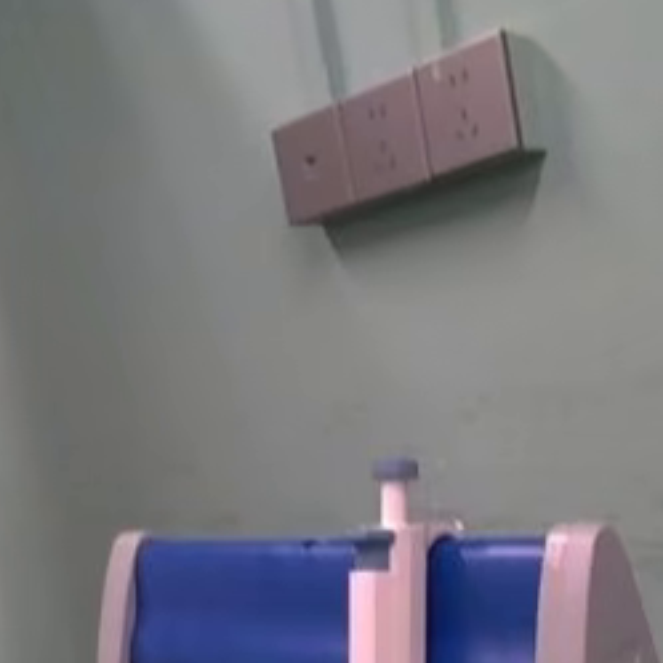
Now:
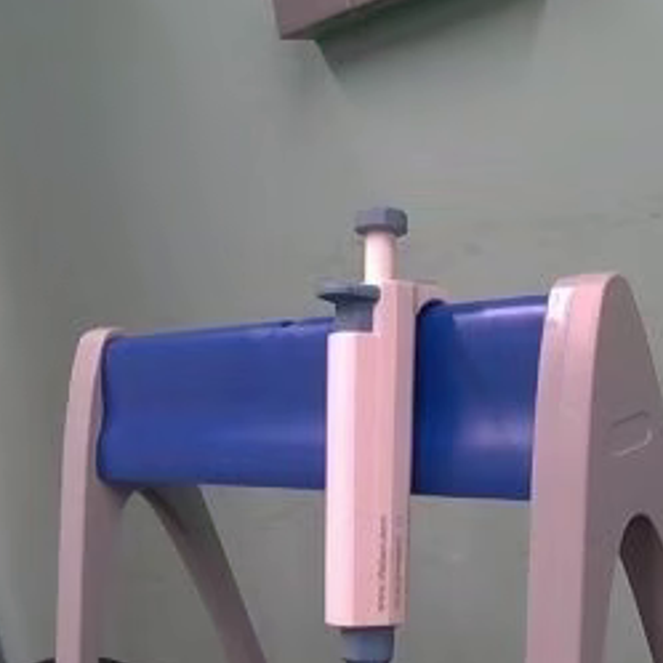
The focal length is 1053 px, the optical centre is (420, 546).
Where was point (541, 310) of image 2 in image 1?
[539, 553]
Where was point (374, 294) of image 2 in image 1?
[390, 537]
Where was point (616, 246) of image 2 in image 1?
[602, 419]
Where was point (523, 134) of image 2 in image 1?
[515, 316]
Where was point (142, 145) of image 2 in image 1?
[157, 311]
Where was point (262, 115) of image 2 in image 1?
[271, 290]
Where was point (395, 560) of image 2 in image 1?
out of view
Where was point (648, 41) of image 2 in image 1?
[628, 239]
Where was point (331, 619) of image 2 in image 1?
out of view
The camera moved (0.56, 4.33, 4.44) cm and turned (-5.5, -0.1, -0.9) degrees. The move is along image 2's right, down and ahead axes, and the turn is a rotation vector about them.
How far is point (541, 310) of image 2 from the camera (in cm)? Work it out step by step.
In image 1: (539, 553)
Lens distortion: small
Without the rotation = (539, 553) rotated by (5.5, 0.1, 0.9) degrees = (542, 454)
Disparity in y = 454 − 310 = 144 px
Pixels from centre = 454 − 546 = -92 px
Depth = (focal length × move down − pixels from centre × move ahead) / disparity = (1053 × 4.33 − (-92) × 4.44) / 144 = (4559.49 − (-408.48)) / 144 = 4967.97 / 144 = 34.5 cm
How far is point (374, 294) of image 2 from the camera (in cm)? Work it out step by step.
In image 1: (390, 537)
Lens distortion: small
Without the rotation = (390, 537) rotated by (5.5, 0.1, 0.9) degrees = (393, 435)
Disparity in y = 435 − 294 = 141 px
Pixels from centre = 435 − 546 = -111 px
Depth = (focal length × move down − pixels from centre × move ahead) / disparity = (1053 × 4.33 − (-111) × 4.44) / 141 = (4559.49 − (-492.84)) / 141 = 5052.33 / 141 = 35.8 cm
